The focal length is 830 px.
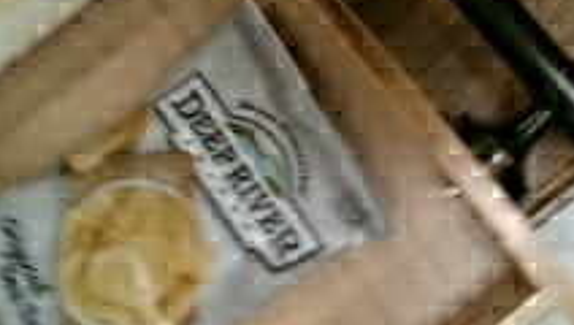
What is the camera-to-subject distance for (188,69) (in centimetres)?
39.6

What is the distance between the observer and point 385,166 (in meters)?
0.403

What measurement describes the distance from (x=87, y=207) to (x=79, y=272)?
29 mm

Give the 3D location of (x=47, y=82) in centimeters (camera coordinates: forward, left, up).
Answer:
(43.3, 12.0, 4.1)

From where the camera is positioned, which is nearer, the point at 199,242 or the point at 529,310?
the point at 529,310

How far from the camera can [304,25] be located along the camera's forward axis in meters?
0.405

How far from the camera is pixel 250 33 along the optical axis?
396mm

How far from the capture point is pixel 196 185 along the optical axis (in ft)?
1.256

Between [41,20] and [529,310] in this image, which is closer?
[529,310]

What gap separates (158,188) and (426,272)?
132 millimetres

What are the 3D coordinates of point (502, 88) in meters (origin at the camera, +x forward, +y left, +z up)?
(0.405, -0.106, 0.037)

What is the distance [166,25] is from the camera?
422 millimetres

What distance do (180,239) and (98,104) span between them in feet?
0.303

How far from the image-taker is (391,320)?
0.403 m

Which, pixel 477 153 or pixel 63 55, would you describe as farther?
pixel 63 55

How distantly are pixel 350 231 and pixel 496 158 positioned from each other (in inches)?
3.40

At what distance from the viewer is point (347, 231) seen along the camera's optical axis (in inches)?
15.00

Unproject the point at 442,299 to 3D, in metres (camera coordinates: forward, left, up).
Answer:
(0.399, -0.074, -0.065)

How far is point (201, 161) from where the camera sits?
0.384 meters

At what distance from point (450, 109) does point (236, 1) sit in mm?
119
